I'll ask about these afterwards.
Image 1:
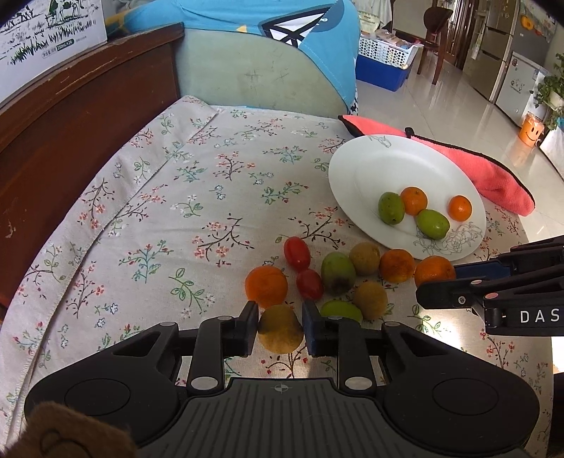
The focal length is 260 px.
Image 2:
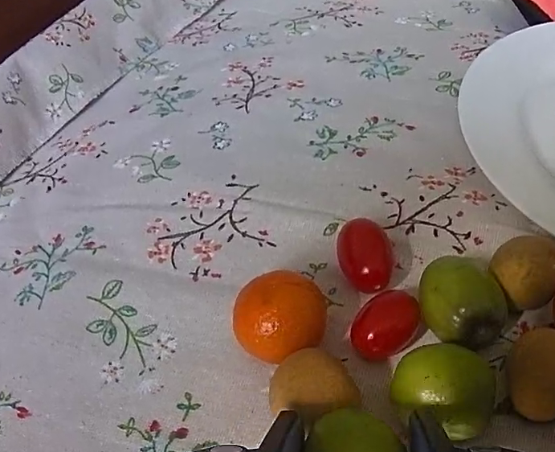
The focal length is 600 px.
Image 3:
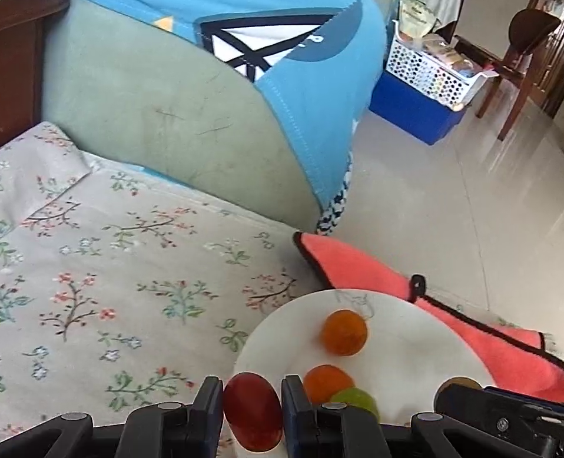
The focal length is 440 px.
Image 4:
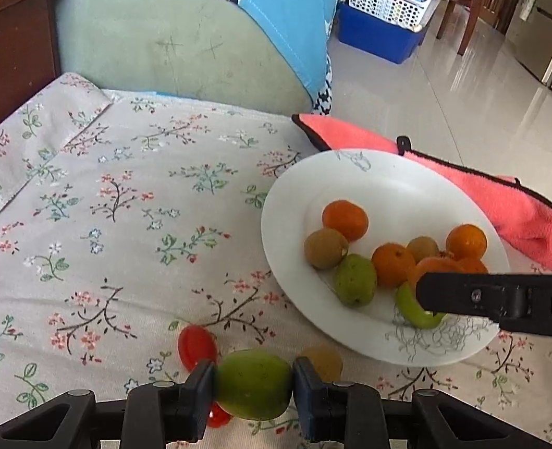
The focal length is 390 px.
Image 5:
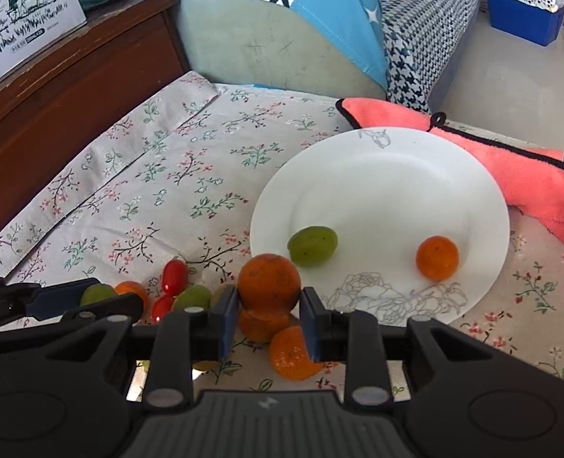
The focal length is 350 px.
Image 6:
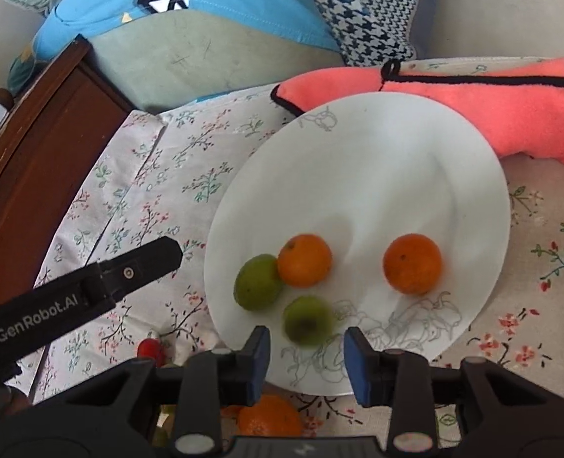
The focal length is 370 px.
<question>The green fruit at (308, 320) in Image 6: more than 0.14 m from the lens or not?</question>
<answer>yes</answer>
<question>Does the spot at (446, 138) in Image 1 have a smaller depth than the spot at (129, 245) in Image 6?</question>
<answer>no</answer>
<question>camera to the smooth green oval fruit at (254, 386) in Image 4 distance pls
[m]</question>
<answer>0.128</answer>
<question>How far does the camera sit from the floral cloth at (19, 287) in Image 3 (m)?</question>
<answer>0.267</answer>
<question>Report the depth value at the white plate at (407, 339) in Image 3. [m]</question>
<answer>0.315</answer>
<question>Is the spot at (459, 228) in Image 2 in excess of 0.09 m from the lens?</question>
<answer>yes</answer>
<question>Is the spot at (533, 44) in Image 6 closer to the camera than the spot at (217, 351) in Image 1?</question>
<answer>no</answer>
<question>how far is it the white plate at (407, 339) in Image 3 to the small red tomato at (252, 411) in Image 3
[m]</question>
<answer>0.213</answer>
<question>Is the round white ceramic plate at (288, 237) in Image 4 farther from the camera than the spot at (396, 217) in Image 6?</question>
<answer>yes</answer>
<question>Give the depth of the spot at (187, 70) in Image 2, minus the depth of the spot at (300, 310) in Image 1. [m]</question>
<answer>0.166</answer>
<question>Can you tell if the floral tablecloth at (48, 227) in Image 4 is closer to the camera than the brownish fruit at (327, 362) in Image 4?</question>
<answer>no</answer>
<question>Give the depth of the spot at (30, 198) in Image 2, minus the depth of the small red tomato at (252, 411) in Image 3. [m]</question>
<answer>0.163</answer>
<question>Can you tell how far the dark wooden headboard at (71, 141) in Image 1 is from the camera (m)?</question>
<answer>0.199</answer>
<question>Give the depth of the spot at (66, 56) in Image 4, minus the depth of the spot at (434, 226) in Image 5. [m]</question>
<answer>0.148</answer>
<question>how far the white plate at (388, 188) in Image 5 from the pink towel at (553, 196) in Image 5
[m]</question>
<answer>0.145</answer>
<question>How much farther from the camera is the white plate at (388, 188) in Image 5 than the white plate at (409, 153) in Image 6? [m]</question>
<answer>0.063</answer>
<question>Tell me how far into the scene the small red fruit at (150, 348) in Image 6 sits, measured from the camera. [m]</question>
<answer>0.251</answer>
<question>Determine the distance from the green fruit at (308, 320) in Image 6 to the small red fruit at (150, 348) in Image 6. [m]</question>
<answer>0.135</answer>
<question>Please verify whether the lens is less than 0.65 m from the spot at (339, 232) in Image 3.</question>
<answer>no</answer>
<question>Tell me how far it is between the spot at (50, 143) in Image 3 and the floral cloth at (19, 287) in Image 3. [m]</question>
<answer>0.157</answer>
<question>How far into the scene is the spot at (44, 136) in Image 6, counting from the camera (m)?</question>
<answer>0.395</answer>
